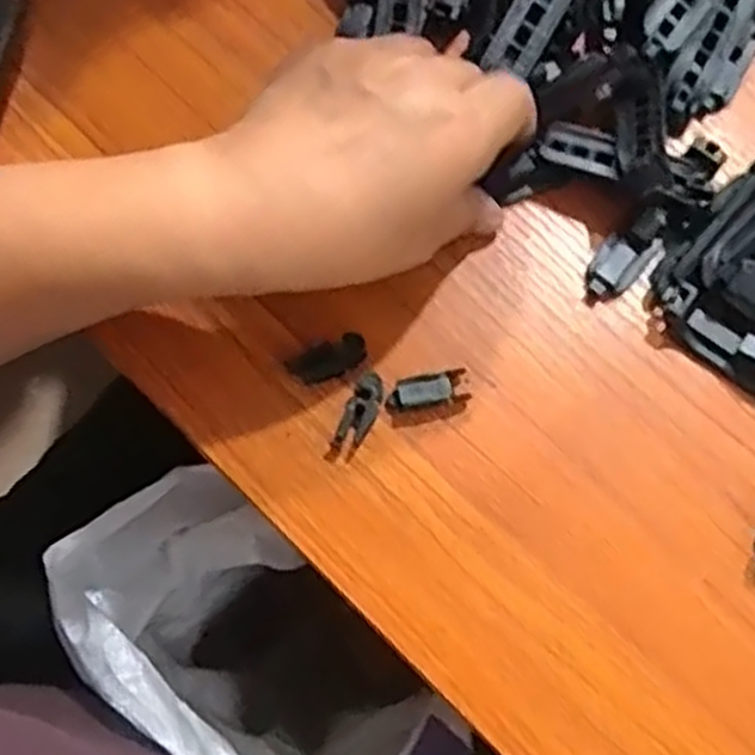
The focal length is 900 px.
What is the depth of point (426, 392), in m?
0.329
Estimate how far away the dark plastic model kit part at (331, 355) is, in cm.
33.4
